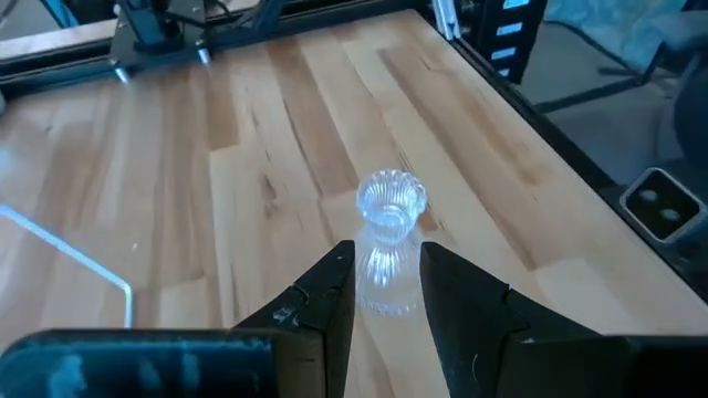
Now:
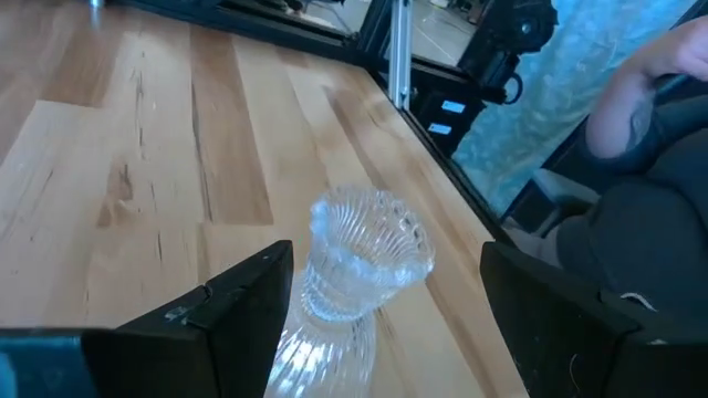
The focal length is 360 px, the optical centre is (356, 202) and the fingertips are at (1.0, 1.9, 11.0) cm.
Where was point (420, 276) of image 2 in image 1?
[423, 209]
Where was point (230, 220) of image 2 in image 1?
[334, 193]
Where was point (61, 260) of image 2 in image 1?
[257, 243]
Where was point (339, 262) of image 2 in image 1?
[378, 222]
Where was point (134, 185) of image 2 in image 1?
[274, 187]
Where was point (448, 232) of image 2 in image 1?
[500, 151]
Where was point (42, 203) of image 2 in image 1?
[237, 217]
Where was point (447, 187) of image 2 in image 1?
[501, 107]
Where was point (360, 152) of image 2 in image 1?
[417, 103]
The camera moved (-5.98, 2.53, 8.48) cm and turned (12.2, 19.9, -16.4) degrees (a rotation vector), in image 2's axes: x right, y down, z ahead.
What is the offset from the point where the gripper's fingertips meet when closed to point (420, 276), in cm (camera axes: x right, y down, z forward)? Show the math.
Same point in image 1: (423, 209)
Lens distortion: small
Without the rotation = (423, 209) rotated by (-12.2, -19.9, 16.4) degrees = (282, 288)
Parallax in x = 282 - 420 = -138 px
Pixels from centre = 282 - 356 = -74 px
Depth = (focal length * move right - pixels from centre * move ahead) / parallax = (360 * (-5.98) - (-74) * 8.48) / (-138) = (-2152.8 - (-627.52)) / (-138) = -1525.28 / (-138) = 11.1 cm
Right of the camera = (x - centre x) * depth / focal length = (420 - 356) * 11.1 / 360 = 2.0 cm
Down from the camera = (y - centre y) * depth / focal length = (276 - 202) * 11.1 / 360 = 2.3 cm
Offset = (right, down, depth) - fingertips = (2.0, 2.3, 11.1) - (1.0, 1.9, 11.0) = (1.0, 0.4, 0.1) cm
Would closing now pinch that exact spot? yes
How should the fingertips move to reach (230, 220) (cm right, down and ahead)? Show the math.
Same point in image 1: (334, 193)
Lens distortion: small
Without the rotation = (334, 193) rotated by (-12.2, -19.9, 16.4) degrees = (192, 247)
Parallax in x = 192 - 230 = -38 px
Pixels from centre = 192 - 356 = -164 px
Depth = (focal length * move right - pixels from centre * move ahead) / parallax = (360 * (-5.98) - (-164) * 8.48) / (-38) = (-2152.8 - (-1390.72)) / (-38) = -762.08 / (-38) = 20.1 cm
Right of the camera = (x - centre x) * depth / focal length = (230 - 356) * 20.1 / 360 = -7.0 cm
Down from the camera = (y - centre y) * depth / focal length = (220 - 202) * 20.1 / 360 = 1.0 cm
Offset = (right, down, depth) - fingertips = (-7.0, 1.0, 20.1) - (1.0, 1.9, 11.0) = (-8.0, -0.9, 9.1) cm
Would closing now pinch that exact spot? no
